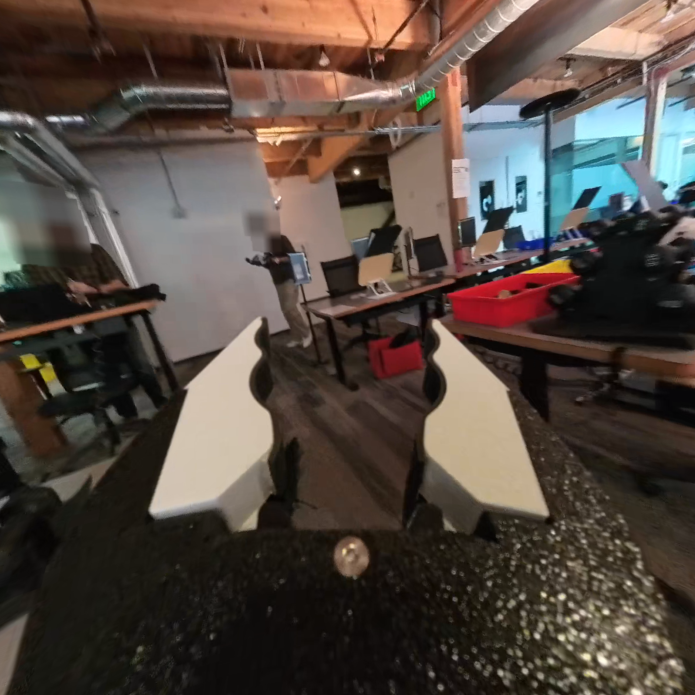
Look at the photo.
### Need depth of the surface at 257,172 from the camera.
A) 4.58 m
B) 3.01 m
A

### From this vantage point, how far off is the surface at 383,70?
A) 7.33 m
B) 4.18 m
B

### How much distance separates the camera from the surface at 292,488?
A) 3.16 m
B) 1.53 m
B

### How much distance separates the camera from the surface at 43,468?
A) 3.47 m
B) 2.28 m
B

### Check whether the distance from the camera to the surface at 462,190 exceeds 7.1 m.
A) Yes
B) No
B

